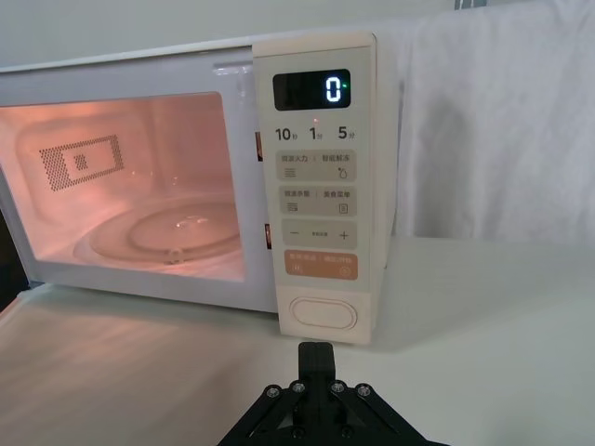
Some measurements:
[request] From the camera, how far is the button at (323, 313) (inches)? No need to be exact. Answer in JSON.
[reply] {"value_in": 12}
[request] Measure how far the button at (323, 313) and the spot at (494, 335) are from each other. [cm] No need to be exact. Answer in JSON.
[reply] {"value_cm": 16}
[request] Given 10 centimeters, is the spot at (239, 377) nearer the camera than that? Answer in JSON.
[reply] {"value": false}
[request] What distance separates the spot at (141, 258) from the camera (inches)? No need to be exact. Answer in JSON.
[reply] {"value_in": 16}
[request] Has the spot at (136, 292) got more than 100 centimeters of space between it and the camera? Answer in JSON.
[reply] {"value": false}
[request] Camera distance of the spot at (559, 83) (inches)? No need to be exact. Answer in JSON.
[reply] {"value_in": 19}
